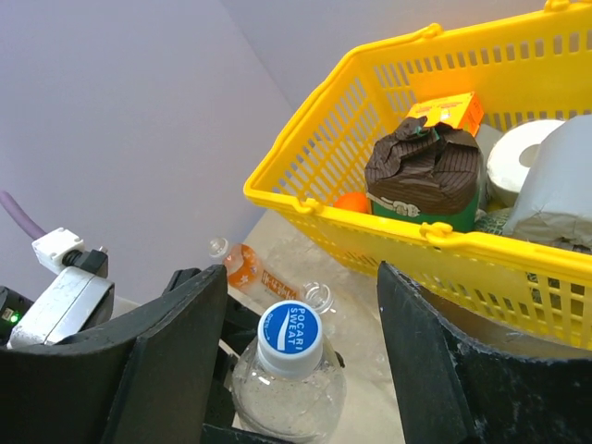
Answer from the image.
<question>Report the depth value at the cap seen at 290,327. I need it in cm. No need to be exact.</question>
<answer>Roughly 17 cm from the viewpoint.</answer>
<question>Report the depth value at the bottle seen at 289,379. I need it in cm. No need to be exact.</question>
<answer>Roughly 18 cm from the viewpoint.</answer>
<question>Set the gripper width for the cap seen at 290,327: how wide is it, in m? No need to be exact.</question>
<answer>Just about 0.03 m.</answer>
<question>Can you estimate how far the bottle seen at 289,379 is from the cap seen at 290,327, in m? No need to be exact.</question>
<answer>Approximately 0.03 m.</answer>
